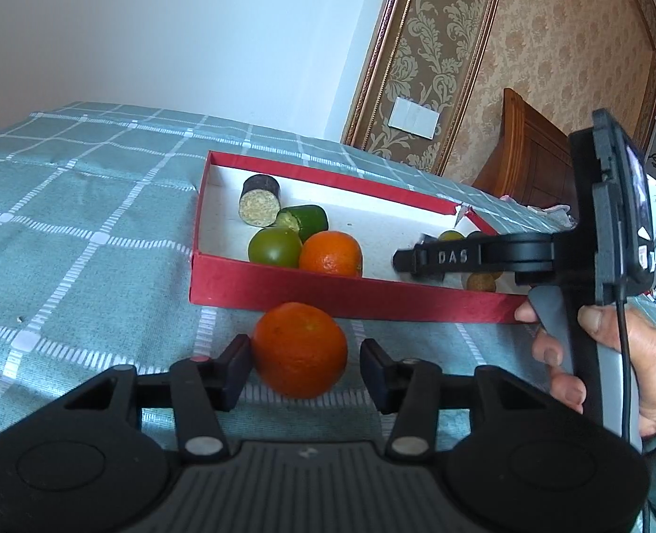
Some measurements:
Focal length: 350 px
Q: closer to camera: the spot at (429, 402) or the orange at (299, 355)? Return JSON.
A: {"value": "spot at (429, 402)"}
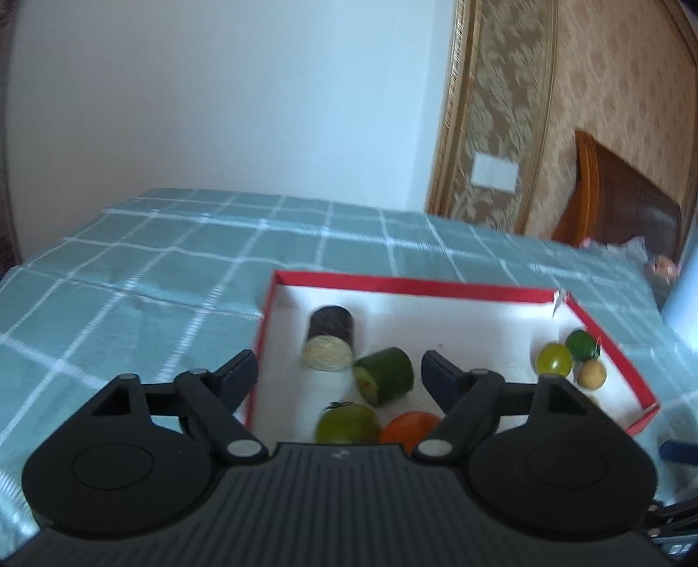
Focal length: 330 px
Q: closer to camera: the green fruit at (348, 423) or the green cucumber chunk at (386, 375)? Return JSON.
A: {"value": "green fruit"}
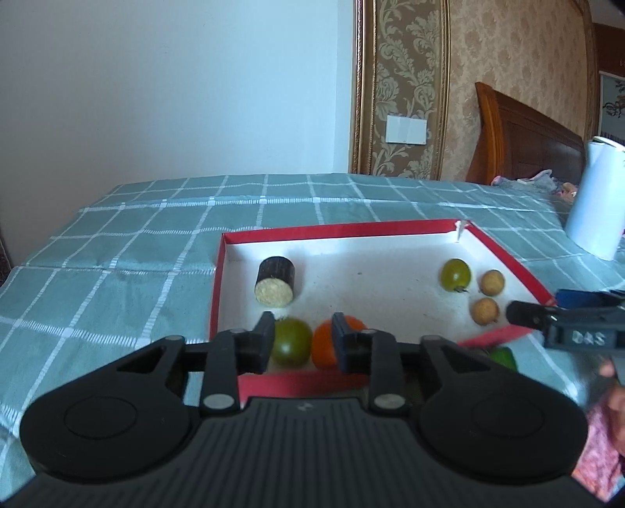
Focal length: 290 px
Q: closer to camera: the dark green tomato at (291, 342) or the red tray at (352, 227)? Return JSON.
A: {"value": "dark green tomato"}
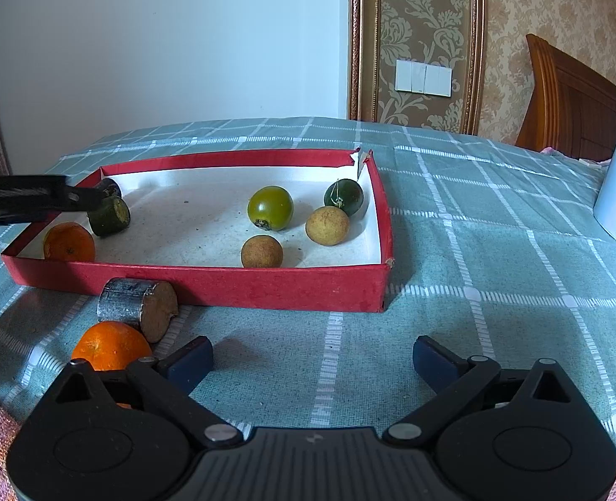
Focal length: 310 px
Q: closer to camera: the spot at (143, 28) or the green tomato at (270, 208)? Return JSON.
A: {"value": "green tomato at (270, 208)"}
